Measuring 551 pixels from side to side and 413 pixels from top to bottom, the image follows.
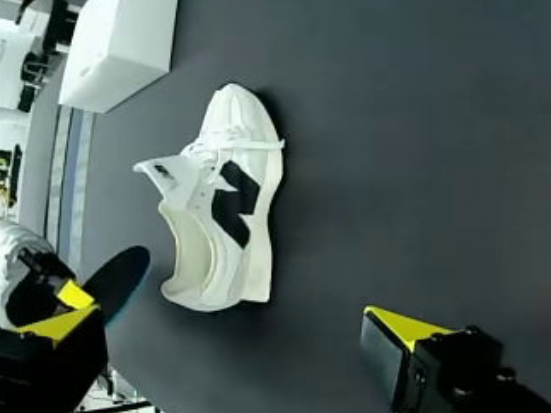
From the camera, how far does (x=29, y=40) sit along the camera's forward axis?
3.600 m

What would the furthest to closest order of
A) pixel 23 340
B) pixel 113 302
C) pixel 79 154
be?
pixel 79 154, pixel 113 302, pixel 23 340

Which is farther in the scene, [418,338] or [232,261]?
[232,261]

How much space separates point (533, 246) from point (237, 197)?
0.313 metres

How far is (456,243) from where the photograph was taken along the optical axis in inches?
11.53

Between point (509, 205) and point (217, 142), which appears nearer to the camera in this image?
point (509, 205)

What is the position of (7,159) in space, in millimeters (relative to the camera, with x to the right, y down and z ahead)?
(-2913, -477, 3098)

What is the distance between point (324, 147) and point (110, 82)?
0.546m

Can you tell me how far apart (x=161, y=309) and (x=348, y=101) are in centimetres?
48.5

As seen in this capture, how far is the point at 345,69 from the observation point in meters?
0.383

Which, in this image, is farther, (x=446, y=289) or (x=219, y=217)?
(x=219, y=217)

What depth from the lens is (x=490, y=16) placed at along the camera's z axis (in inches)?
10.42

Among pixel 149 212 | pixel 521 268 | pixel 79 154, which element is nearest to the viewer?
pixel 521 268

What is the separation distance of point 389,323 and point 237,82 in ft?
1.564

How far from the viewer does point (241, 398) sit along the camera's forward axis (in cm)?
45.8

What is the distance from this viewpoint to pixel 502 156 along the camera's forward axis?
0.872 feet

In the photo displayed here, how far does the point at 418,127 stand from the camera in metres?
0.323

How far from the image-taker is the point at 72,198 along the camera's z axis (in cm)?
109.1

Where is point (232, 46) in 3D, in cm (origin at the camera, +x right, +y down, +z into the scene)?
(-6.4, -25.3, 52.7)

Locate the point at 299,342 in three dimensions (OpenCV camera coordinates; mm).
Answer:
(31, 160, 403)

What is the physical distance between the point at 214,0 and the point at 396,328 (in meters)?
0.653

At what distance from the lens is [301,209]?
0.418 meters

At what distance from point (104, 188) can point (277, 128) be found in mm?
604
